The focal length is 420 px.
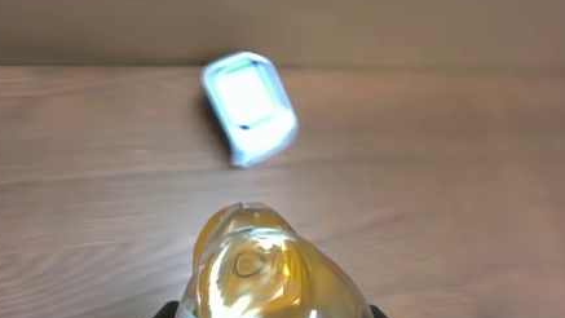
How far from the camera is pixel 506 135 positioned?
0.77 m

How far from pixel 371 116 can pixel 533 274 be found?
1.174ft

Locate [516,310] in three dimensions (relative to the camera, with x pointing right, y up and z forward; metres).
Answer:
(0.353, -0.229, 0.629)

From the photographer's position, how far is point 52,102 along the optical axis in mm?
544

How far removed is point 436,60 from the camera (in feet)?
2.50

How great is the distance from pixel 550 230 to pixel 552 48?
13.44 inches

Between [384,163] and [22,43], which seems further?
[384,163]

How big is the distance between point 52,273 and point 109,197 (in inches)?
4.26

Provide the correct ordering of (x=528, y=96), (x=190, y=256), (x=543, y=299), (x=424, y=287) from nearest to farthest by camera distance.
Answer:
(x=190, y=256)
(x=424, y=287)
(x=543, y=299)
(x=528, y=96)

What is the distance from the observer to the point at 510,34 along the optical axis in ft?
2.38

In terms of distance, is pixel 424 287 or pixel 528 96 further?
pixel 528 96

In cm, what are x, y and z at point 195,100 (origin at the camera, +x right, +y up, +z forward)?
(-12.6, 8.4, 60.9)

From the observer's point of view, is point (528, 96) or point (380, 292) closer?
point (380, 292)

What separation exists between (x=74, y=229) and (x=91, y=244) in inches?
1.08

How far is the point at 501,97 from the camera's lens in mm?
808

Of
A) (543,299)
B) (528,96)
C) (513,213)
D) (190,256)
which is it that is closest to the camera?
(190,256)

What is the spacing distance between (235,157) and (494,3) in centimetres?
44.7

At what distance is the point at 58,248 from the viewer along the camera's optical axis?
475mm

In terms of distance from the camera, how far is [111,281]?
18.84 inches

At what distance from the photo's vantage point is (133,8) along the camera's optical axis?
0.51 m

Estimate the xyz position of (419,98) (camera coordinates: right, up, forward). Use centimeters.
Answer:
(23.8, 10.4, 74.3)

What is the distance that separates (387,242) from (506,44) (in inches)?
16.85

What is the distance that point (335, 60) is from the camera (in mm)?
696
